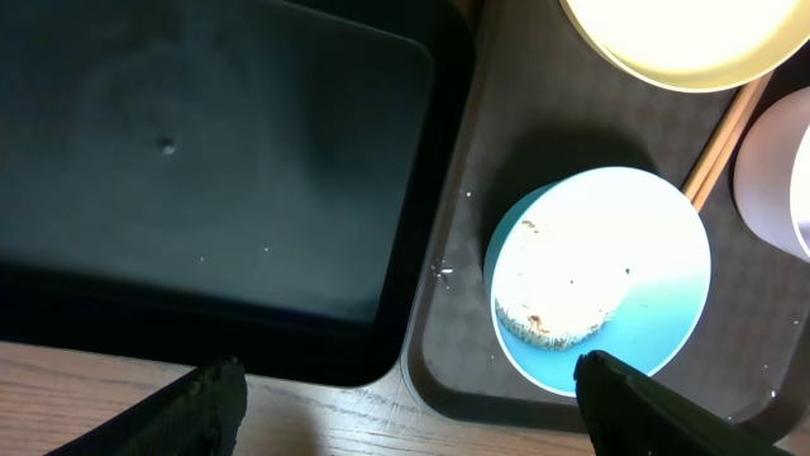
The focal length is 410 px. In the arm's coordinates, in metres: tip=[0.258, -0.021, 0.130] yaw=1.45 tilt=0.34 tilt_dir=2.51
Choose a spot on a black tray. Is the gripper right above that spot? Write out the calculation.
Black tray: pixel (375, 56)
Going straight down, the gripper lands at: (363, 249)
Offset right in the image ≈ 0.007 m
Offset up in the image ≈ 0.103 m
Image right, in the arm's axes = (cos(yaw), sin(yaw)) = (cos(1.45), sin(1.45)) = (0.121, 0.993)
Image up, in the arm's axes = (-sin(yaw), cos(yaw)) = (-0.993, 0.121)
Move = offset right · image right + offset up · image up = 0.007 · (0.121, 0.993) + 0.103 · (-0.993, 0.121) = (-0.101, 0.019) m
Goal = tip + move = (0.258, -0.021) + (-0.101, 0.019) = (0.157, -0.002) m
Length of the move = √((-0.101)² + 0.019²) = 0.103 m
Lined up (within 0.02 m)? 0.103 ≥ 0.02, so no
